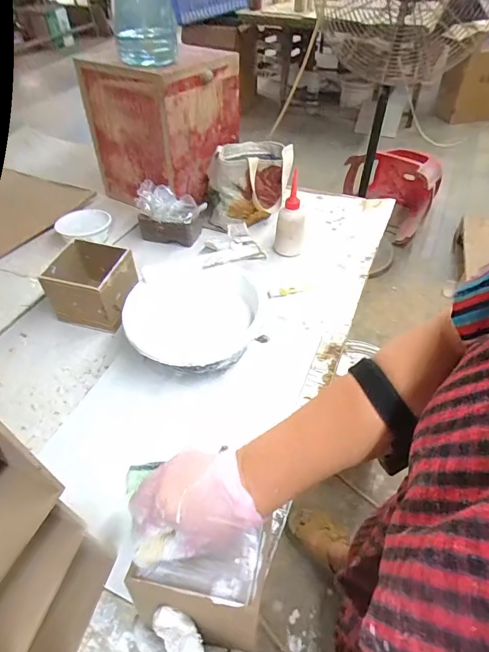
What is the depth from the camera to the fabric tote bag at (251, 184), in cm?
92.2
